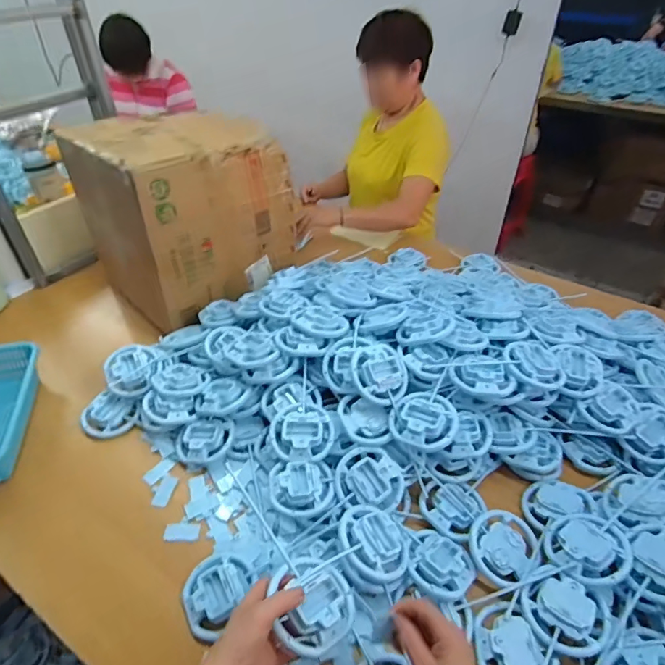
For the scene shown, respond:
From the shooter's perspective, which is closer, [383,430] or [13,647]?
[383,430]

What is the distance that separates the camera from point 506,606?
62.7 cm

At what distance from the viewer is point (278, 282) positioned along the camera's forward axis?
995 millimetres

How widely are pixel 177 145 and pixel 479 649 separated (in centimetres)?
95.0

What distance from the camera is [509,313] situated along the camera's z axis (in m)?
0.90

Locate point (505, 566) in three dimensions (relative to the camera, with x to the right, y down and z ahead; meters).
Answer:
(0.248, 0.334, 0.658)

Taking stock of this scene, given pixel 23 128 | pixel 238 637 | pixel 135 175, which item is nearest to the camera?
pixel 238 637

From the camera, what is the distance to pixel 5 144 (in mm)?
2031

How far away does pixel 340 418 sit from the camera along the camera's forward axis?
0.77 m

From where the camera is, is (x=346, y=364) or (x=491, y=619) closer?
(x=491, y=619)

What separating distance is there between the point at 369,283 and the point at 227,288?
1.113 feet

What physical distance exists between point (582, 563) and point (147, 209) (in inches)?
35.53

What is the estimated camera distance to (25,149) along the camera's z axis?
79.57 inches

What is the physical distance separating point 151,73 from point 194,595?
214.3 centimetres

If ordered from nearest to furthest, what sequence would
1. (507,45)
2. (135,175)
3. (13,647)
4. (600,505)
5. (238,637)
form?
(238,637)
(600,505)
(135,175)
(13,647)
(507,45)

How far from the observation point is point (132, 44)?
6.275 feet

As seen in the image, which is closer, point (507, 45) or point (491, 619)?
point (491, 619)

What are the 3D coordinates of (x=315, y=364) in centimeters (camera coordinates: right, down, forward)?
(-3.2, 6.0, 85.7)

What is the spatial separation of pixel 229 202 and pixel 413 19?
850mm

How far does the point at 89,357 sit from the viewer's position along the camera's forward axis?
1.26m

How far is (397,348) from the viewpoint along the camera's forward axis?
32.70 inches

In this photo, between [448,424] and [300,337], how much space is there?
0.956 ft

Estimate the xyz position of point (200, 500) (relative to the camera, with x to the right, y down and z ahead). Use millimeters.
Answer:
(-217, 276, 754)
